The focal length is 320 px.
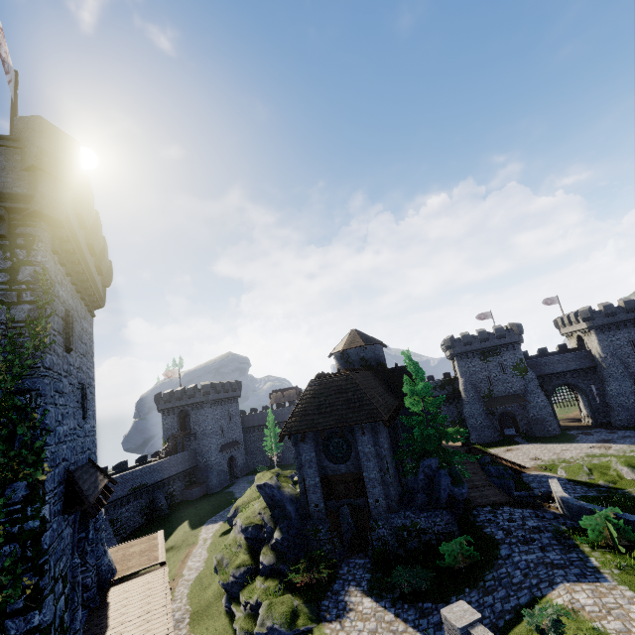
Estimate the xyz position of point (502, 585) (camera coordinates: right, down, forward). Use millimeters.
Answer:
(7577, 10989, 13000)

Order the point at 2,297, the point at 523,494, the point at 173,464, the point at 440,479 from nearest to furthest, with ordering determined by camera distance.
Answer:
the point at 2,297
the point at 440,479
the point at 523,494
the point at 173,464

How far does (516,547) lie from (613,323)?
4841 cm

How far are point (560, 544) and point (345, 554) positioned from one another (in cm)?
1122

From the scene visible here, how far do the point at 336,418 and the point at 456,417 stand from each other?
139 ft

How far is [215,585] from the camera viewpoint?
877 inches

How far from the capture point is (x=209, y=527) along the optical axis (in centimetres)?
3494

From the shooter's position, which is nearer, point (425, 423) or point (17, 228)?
point (17, 228)

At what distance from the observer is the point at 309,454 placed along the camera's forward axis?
20.4 m

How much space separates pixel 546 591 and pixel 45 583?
1620 centimetres

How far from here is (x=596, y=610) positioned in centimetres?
1015

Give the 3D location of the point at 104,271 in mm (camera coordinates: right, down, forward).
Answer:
(-12003, -2602, 17906)

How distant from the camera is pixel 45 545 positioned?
859 centimetres

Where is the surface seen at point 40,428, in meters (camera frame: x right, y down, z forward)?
(-7.92, 3.16, 9.07)

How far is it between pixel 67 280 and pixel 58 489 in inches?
310

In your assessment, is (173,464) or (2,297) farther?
(173,464)

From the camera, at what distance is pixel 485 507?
18.4 metres

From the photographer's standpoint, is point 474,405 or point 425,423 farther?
point 474,405

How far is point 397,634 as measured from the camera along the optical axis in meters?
13.3

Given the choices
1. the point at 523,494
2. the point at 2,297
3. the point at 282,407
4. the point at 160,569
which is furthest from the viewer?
the point at 282,407

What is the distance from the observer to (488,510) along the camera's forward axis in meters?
18.0

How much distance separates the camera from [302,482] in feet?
67.1

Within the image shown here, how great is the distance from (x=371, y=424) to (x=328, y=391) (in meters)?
3.66
